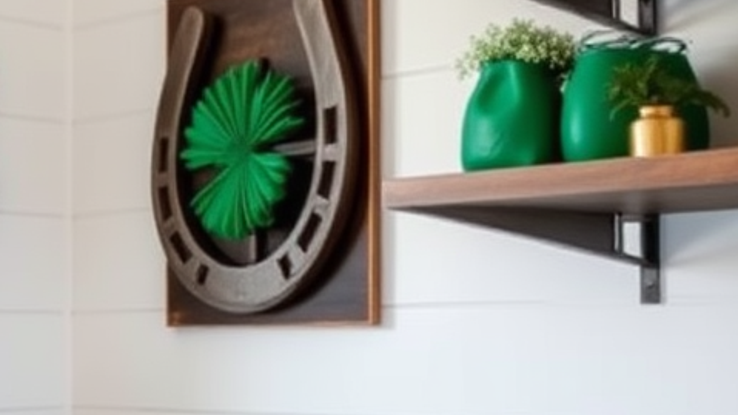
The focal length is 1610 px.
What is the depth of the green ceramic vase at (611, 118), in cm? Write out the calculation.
Endpoints: (559, 115), (708, 115)
Actual span ≈ 14.9 cm
Span in pixels = 708 - 559 = 149 px
Depth = focal length · actual span / span in pixels = 1610 · 14.9 / 149 = 161.0 cm
